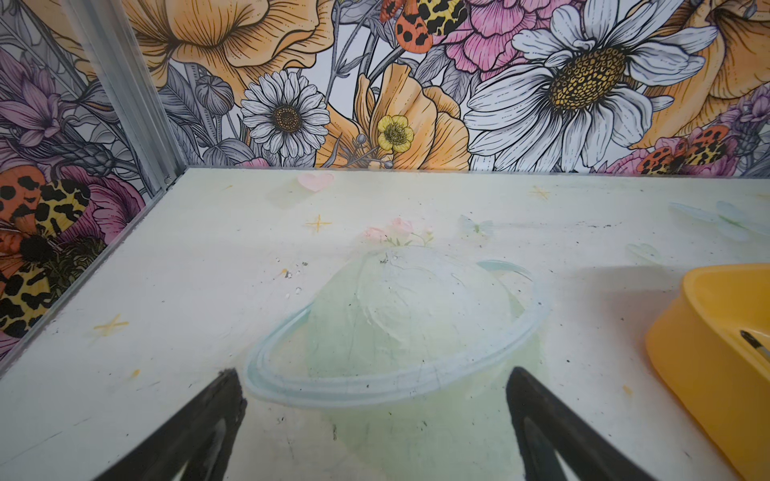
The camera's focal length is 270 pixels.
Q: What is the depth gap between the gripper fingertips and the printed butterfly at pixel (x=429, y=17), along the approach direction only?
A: around 36.4 cm
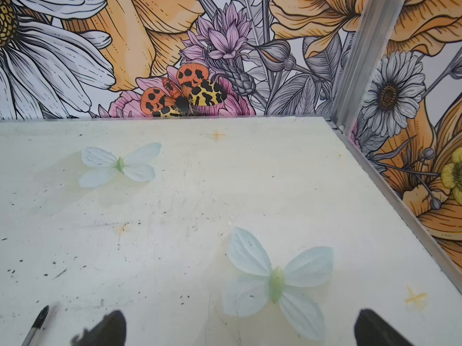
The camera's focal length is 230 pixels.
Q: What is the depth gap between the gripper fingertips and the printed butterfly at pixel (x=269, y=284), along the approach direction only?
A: around 8.7 cm
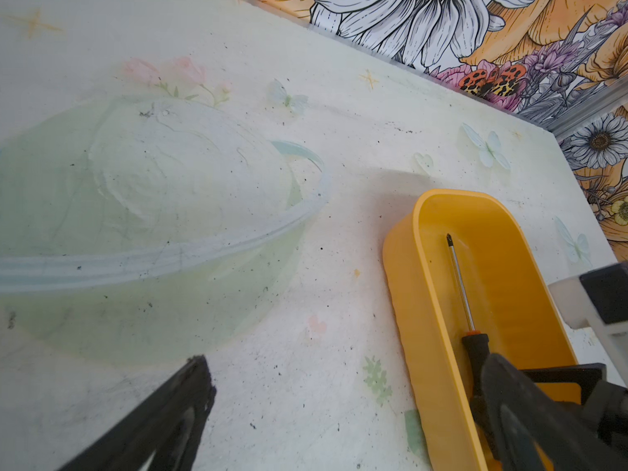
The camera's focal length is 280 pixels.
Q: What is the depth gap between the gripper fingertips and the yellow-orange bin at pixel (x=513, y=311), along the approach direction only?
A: around 16.6 cm
